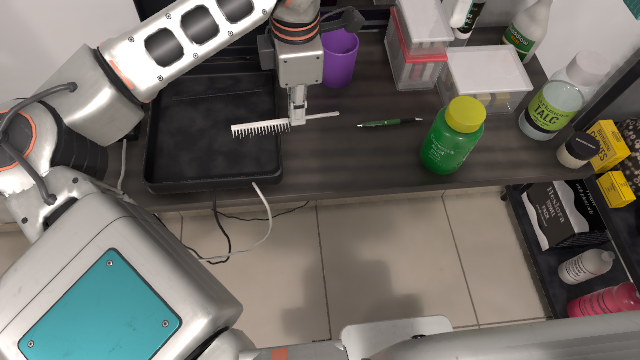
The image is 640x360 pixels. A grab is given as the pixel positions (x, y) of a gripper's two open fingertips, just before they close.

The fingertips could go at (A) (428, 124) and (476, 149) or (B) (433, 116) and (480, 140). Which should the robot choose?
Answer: B

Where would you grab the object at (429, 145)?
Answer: [[436, 111], [484, 135]]

